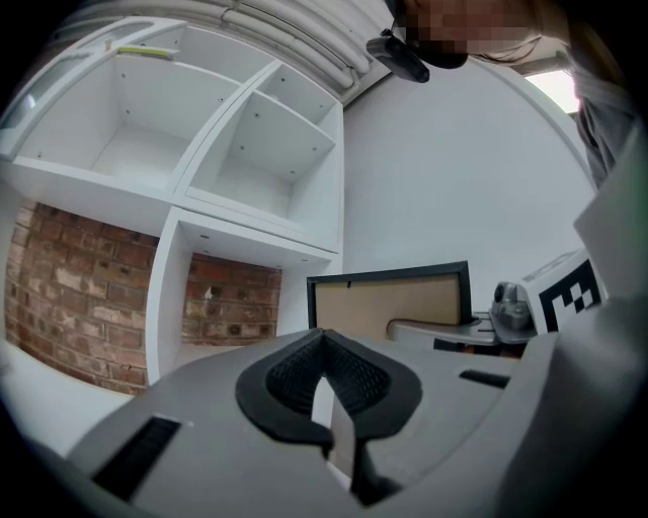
<question>Relative to the camera, is the surface at (211, 286) nearer than the white shelf at (259, 166)?</question>
<answer>Yes.</answer>
<question>the surface at (204, 149) further than 10 cm from cam</question>
<answer>Yes.</answer>
<question>Distance, the surface at (295, 203) to the white shelf at (259, 166) in centimetres?</question>
<answer>Just about 18.4 cm.</answer>
<question>Find the distance between the surface at (292, 207) and the camera. I need it in centimetres.</question>
<answer>I'd estimate 50.1 cm.</answer>
